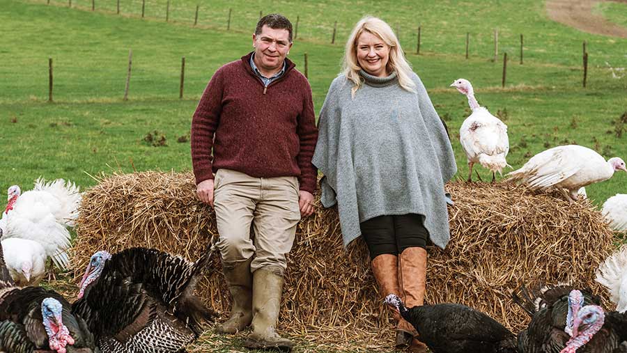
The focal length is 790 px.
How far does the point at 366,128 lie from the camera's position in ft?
21.5

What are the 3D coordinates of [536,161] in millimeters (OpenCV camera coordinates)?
(2191, -144, 7770)

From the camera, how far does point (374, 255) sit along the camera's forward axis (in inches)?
253

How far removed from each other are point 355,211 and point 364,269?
27.1 inches

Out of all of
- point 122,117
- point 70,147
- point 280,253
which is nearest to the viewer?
point 280,253

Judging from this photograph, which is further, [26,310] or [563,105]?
[563,105]

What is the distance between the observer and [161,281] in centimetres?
579

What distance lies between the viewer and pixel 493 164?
8.39 metres

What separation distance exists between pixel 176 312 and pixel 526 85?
24485 mm

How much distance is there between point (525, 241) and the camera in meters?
6.93

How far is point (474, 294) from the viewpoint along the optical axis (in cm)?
684

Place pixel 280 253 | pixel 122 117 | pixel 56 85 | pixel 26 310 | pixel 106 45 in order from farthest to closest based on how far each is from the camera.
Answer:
pixel 106 45 > pixel 56 85 > pixel 122 117 > pixel 280 253 > pixel 26 310

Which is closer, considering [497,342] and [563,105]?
[497,342]

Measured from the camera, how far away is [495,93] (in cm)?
2611

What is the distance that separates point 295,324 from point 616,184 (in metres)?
8.35

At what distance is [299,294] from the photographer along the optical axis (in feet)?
22.7

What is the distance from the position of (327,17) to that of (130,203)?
40.7 meters

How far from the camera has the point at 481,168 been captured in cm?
1459

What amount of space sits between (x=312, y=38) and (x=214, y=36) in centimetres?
516

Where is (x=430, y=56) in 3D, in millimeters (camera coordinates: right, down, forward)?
(5563, -5678, 37406)

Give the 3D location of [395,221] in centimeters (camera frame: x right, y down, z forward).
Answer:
(67, 37, 647)

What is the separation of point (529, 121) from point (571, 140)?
292 cm
